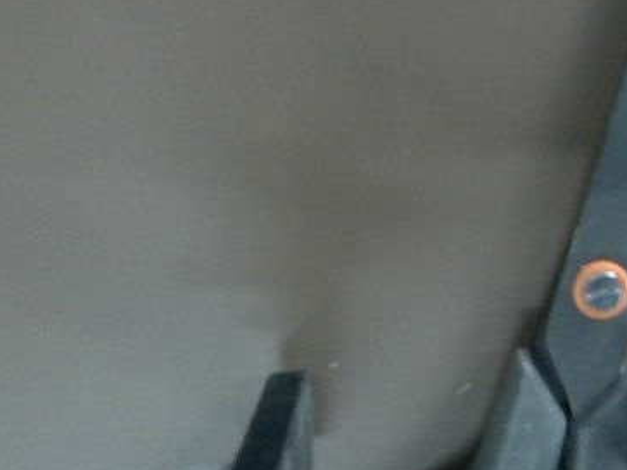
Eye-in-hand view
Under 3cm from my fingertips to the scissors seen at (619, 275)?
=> nope
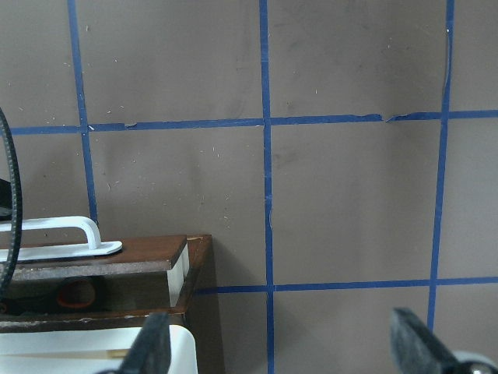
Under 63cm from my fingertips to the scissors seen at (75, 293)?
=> yep
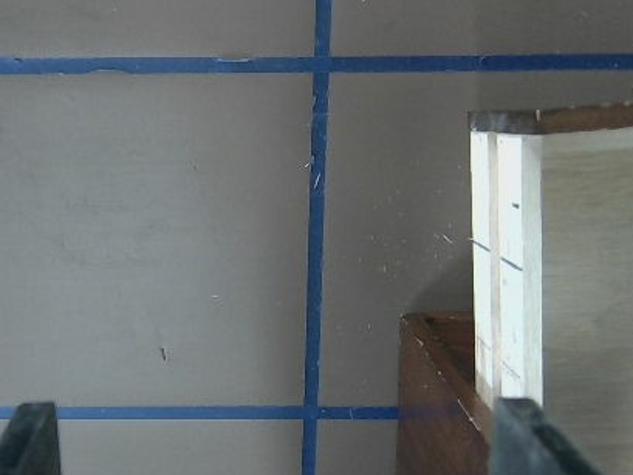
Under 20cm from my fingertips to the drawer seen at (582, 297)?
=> nope
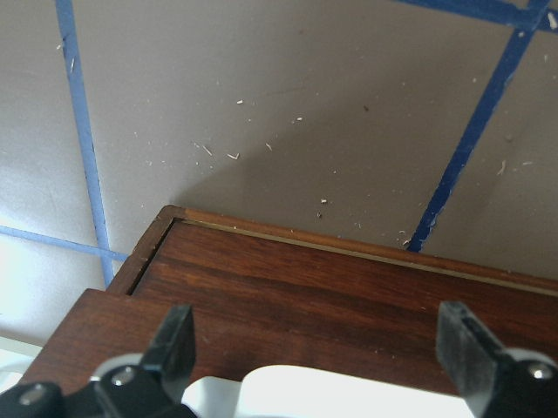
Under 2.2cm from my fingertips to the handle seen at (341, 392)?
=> nope
